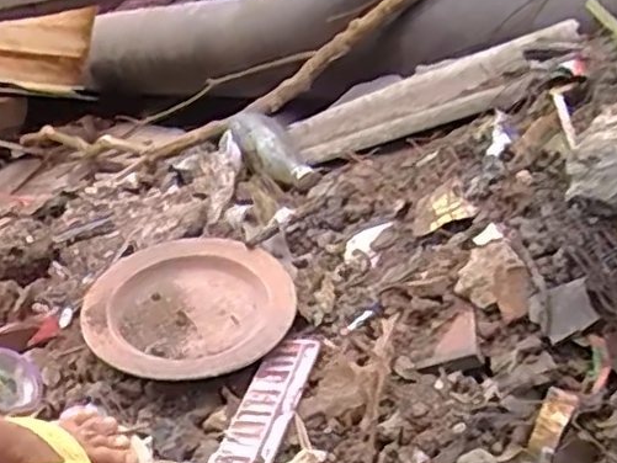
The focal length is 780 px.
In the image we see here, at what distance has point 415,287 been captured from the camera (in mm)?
644

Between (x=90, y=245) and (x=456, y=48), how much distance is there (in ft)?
1.598

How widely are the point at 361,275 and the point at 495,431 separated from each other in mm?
228

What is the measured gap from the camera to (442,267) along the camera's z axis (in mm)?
661

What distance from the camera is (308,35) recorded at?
1177mm

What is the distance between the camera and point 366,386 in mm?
582

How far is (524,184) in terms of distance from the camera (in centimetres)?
65.7

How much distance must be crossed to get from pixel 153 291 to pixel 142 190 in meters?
0.389

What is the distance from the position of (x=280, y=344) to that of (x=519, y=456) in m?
0.228

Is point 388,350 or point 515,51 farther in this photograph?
point 515,51

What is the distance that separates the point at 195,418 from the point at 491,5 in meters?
0.633

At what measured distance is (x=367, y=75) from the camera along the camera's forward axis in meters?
1.100

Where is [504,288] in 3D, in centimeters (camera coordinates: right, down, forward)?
(14.0, 4.3, 59.3)

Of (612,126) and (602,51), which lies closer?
(612,126)

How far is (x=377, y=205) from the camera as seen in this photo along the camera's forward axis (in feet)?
2.774

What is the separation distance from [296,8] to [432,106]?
1.385 feet

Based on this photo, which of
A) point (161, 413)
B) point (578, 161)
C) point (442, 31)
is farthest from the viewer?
point (442, 31)

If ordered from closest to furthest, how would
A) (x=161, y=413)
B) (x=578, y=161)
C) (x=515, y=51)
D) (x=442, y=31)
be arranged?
(x=578, y=161), (x=161, y=413), (x=515, y=51), (x=442, y=31)

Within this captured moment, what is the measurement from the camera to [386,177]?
0.907 metres

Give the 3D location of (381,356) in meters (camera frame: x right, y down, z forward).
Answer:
(0.055, 0.098, 0.614)

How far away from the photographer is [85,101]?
1.743m

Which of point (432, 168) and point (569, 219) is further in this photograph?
point (432, 168)

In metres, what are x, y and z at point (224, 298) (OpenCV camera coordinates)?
(-0.080, 0.064, 0.734)
